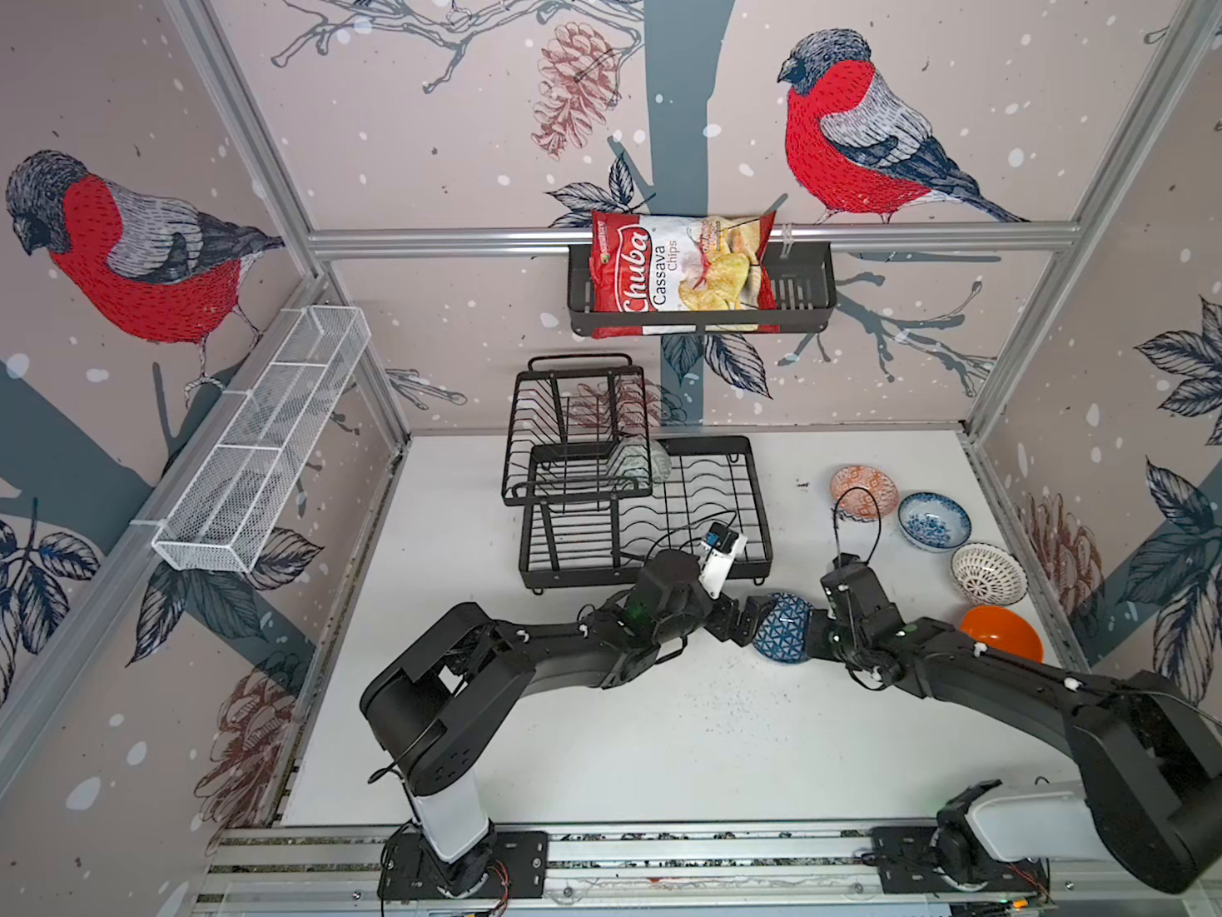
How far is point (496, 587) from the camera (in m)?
1.008
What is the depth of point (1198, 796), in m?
0.434
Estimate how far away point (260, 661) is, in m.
0.861
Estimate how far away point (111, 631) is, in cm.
58.2
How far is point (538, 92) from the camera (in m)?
0.841
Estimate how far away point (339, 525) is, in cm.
115.4
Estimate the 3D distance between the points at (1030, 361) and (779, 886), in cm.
98.1
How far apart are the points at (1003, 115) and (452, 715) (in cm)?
103.4
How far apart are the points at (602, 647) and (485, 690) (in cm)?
17.0
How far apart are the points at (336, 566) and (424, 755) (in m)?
0.748
